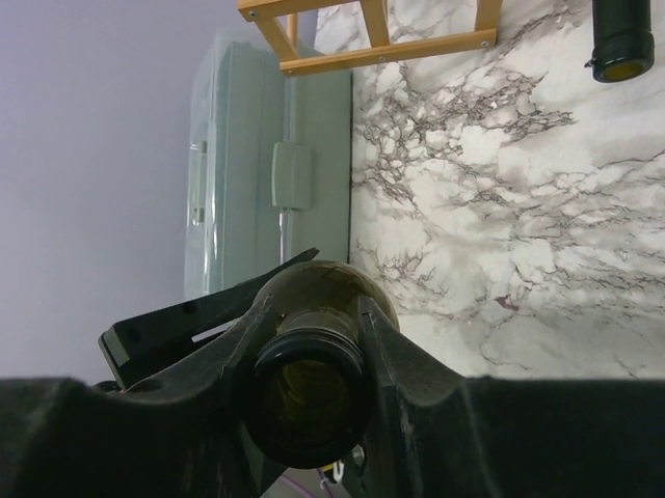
i need the depth for the spot at (38, 252)
A: 661 mm
B: 147 mm
C: 1402 mm
D: 312 mm
A: 661 mm
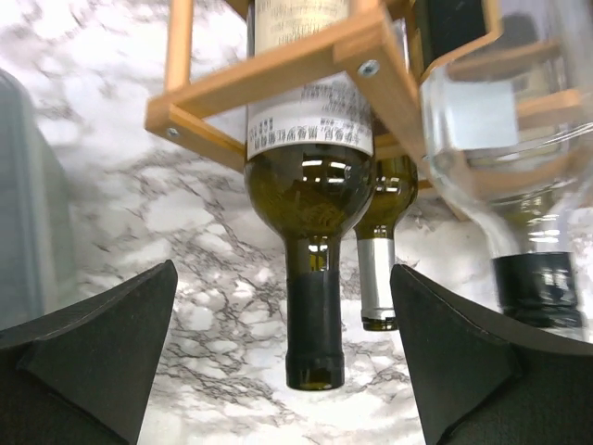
i need the depth for the spot at (365, 81)
A: 145 mm
B: 294 mm
A: 145 mm
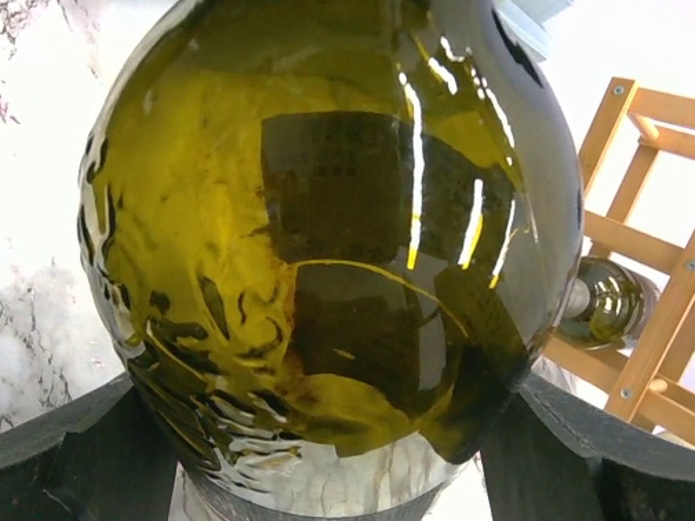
i need the depth for the spot at (567, 266)
A: 74 mm
B: 36 mm
C: 151 mm
D: 18 mm
A: 74 mm
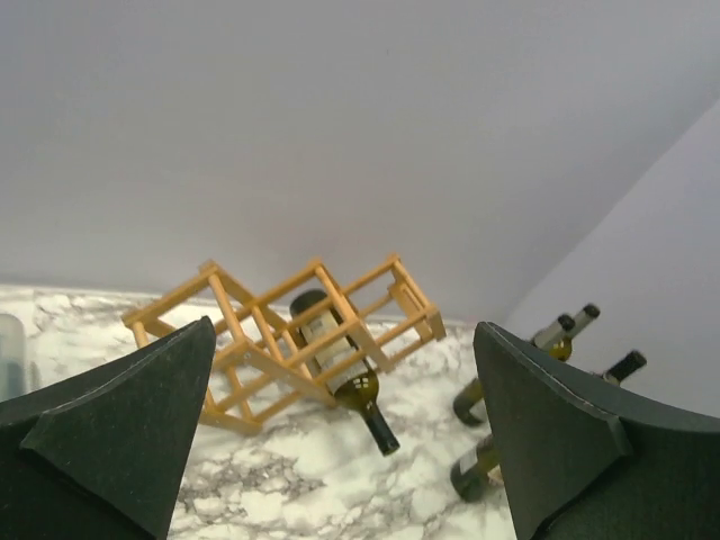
i need the depth for the spot at (546, 406)
A: 51 mm
B: 94 mm
B: 94 mm
